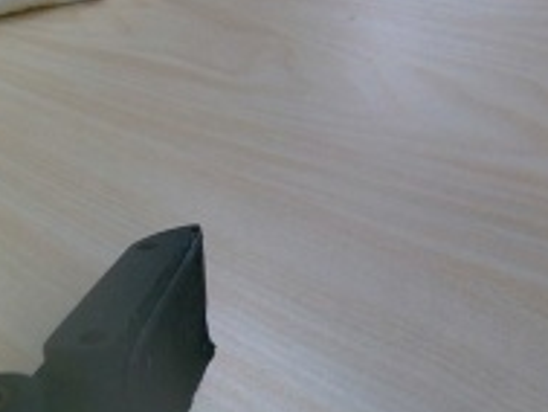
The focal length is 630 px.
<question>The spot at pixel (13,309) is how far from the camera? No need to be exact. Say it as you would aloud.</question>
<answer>Nineteen centimetres</answer>
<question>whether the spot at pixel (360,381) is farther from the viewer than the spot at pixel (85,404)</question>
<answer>Yes</answer>
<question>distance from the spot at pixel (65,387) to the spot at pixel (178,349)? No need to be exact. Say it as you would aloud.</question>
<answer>Two centimetres</answer>
